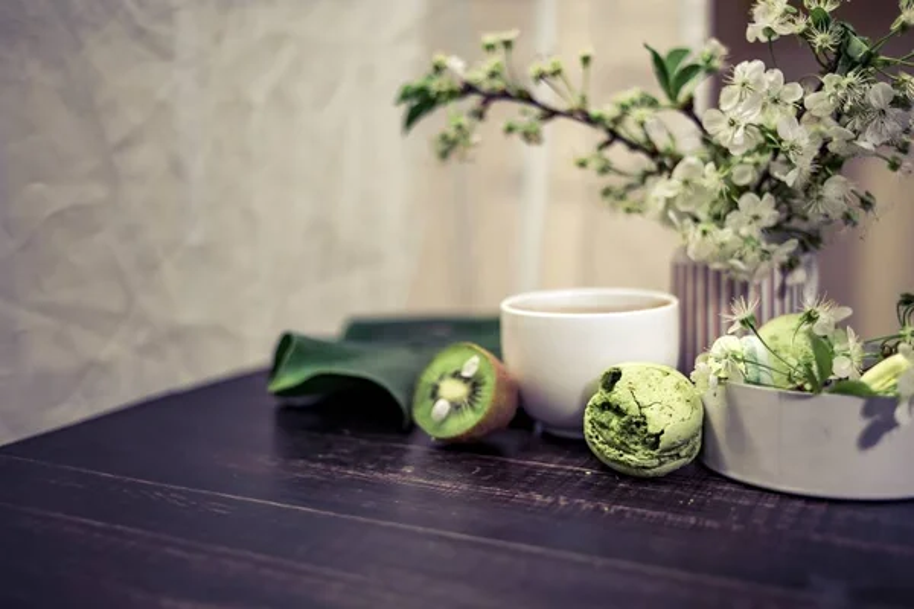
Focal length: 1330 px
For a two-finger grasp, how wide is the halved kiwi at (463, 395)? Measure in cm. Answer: 4.5 cm
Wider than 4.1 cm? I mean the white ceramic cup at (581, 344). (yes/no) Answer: Yes
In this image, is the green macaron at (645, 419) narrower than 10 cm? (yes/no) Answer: Yes
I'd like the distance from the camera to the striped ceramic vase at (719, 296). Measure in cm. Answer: 65.6 cm
